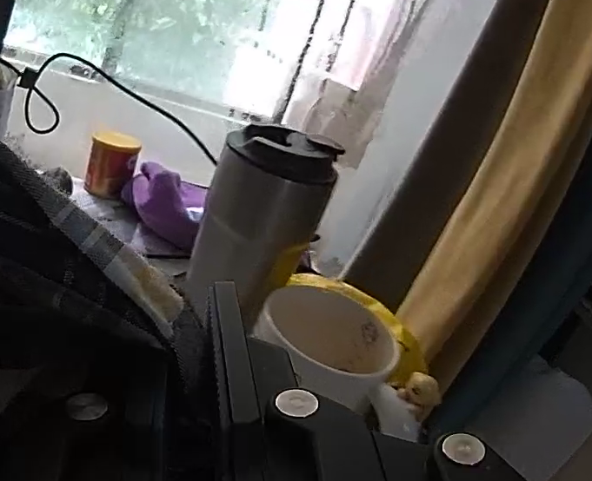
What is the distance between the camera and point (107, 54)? It's roughly 0.573 m from the lens.
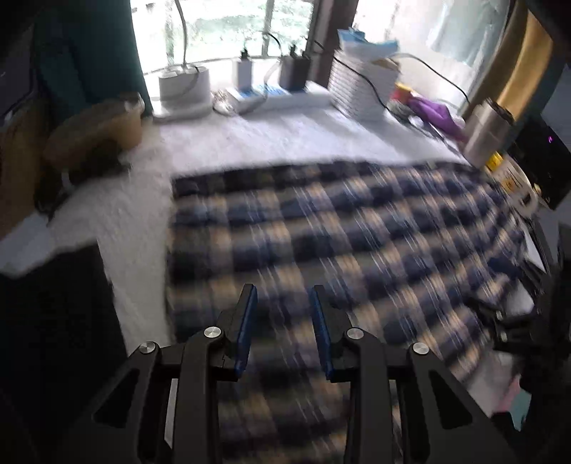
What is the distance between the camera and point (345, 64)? It's roughly 0.278 m from the lens.
